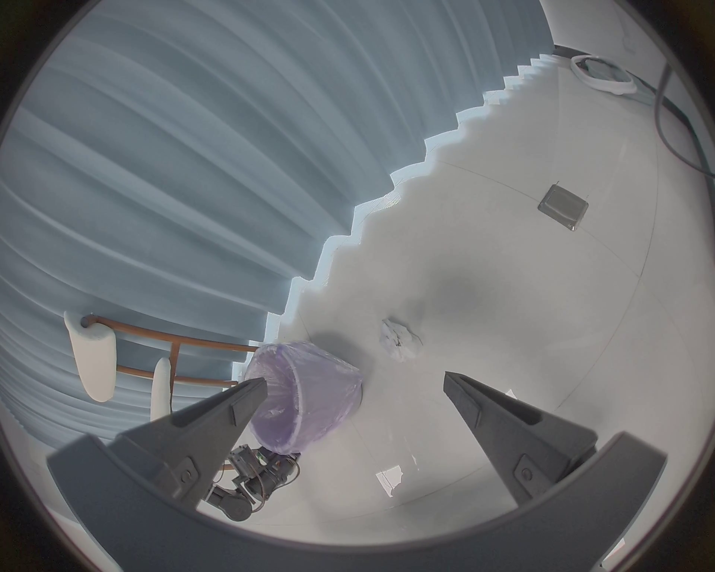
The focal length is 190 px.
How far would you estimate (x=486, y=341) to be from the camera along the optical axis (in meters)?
0.37

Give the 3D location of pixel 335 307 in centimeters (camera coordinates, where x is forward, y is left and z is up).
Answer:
(66.4, 7.2, -7.2)

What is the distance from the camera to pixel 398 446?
392 millimetres

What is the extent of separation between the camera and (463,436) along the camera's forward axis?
32.6 centimetres

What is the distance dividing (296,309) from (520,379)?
30.60 inches

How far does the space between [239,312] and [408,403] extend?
2.309 feet

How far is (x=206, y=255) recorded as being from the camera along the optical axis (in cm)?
50.9

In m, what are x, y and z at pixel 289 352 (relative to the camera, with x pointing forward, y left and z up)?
(0.380, 0.141, -0.137)

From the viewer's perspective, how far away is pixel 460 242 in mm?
482

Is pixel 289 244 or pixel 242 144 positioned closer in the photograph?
pixel 242 144

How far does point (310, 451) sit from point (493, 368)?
2.071 ft

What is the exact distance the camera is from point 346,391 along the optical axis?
1.303 feet

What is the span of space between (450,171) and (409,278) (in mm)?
416

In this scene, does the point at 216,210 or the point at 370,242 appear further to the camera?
the point at 370,242

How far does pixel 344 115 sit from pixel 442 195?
0.38 metres

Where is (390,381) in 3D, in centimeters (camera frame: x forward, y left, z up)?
(46.9, -9.0, -24.7)

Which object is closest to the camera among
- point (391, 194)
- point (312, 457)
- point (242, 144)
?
point (242, 144)

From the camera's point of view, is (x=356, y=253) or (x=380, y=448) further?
(x=356, y=253)

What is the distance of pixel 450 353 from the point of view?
41.1 cm

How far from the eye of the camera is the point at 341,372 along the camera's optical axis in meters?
0.41

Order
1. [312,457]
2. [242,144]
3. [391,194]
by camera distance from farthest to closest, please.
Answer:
1. [391,194]
2. [312,457]
3. [242,144]

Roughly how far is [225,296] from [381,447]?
66.4 centimetres

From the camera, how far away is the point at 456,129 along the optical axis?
1.917 ft
